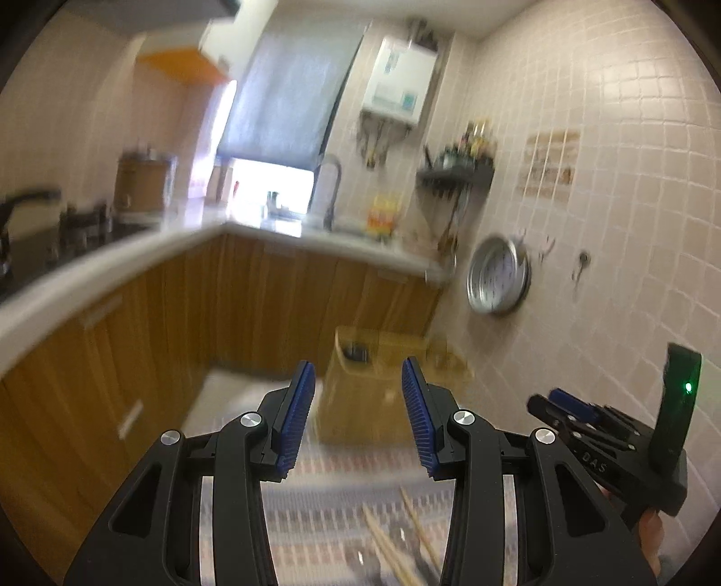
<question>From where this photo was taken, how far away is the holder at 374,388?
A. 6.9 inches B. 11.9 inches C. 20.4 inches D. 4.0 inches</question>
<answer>B</answer>
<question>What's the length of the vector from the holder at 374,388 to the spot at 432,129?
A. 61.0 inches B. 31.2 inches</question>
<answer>A</answer>
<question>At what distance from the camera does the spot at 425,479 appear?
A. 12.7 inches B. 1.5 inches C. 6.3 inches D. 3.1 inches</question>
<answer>A</answer>
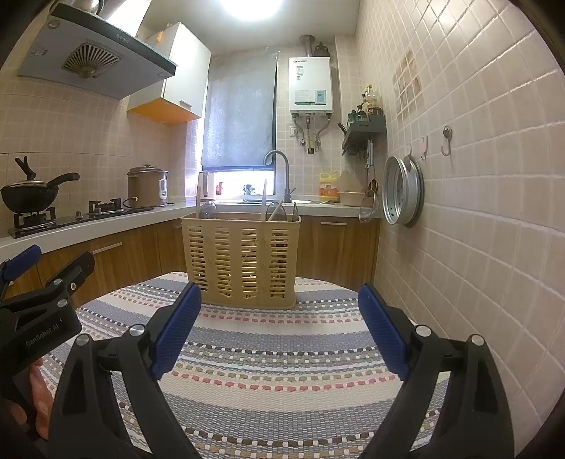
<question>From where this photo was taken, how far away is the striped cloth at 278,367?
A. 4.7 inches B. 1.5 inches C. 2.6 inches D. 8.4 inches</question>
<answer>D</answer>
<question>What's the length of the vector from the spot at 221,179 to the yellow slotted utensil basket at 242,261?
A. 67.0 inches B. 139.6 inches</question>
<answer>A</answer>
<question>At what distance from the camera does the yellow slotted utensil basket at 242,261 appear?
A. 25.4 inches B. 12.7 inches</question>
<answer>B</answer>
